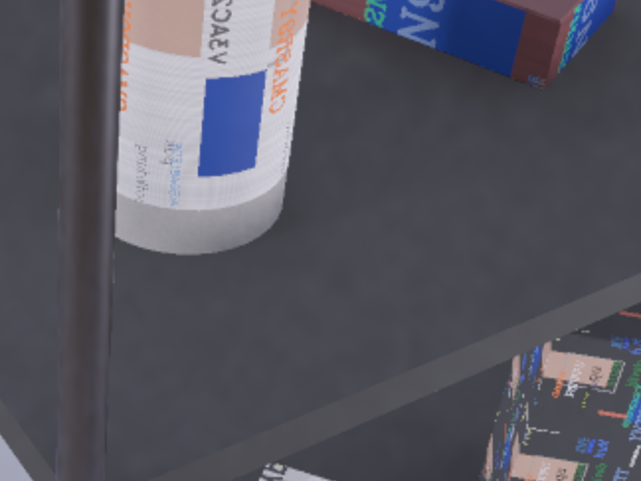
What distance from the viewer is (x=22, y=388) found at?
34.1 cm

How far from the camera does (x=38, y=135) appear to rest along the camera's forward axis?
0.42 metres

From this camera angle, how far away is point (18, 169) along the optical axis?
40.9 centimetres

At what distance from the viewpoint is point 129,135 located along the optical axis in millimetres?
368

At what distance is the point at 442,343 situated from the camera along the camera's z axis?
372mm

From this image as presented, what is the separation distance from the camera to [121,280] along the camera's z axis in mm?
376
